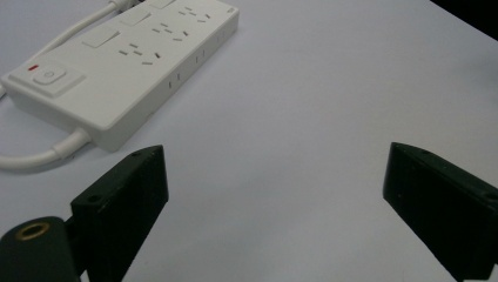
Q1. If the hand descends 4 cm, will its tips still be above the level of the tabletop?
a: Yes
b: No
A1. a

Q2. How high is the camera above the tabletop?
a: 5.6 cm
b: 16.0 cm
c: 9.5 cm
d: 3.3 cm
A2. b

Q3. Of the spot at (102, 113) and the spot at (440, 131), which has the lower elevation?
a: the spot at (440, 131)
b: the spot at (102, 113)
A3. a

